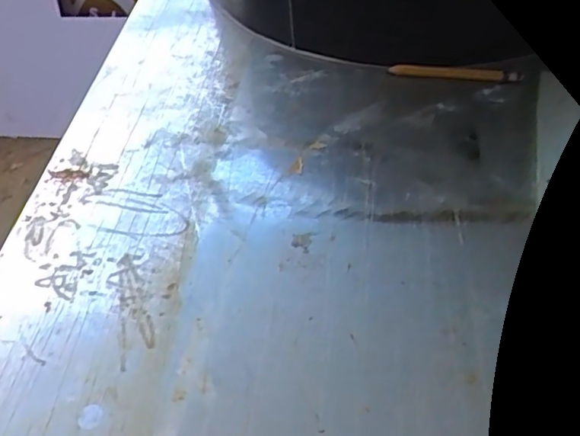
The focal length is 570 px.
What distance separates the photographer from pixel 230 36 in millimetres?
504

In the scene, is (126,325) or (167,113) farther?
(167,113)

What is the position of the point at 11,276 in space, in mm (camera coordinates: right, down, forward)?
(-165, 35, 340)

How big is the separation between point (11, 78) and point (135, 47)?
1.394m

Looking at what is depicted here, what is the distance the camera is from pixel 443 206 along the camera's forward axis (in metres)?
0.354

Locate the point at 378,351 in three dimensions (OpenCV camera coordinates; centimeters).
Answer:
(4.5, 6.8, 29.2)

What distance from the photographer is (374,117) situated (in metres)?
0.414

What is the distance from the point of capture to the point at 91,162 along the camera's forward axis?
40.4 centimetres

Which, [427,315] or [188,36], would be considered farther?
[188,36]

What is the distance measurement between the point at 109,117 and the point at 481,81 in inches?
11.25

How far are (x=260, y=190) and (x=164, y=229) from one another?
0.066 metres

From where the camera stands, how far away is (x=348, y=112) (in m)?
0.419

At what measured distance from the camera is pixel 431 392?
0.904ft

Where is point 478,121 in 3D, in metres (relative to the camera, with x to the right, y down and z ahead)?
(0.134, -0.069, 0.409)

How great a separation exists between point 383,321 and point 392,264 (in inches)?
1.48

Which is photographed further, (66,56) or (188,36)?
(66,56)

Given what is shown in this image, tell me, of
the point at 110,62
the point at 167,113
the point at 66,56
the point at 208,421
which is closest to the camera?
the point at 208,421

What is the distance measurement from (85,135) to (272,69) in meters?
0.156

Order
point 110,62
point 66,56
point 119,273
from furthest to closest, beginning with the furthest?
point 66,56
point 110,62
point 119,273

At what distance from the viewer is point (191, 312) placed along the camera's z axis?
1.029 ft

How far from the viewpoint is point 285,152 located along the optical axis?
398 mm

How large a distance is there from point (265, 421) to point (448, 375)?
92 millimetres

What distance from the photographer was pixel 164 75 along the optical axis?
470mm
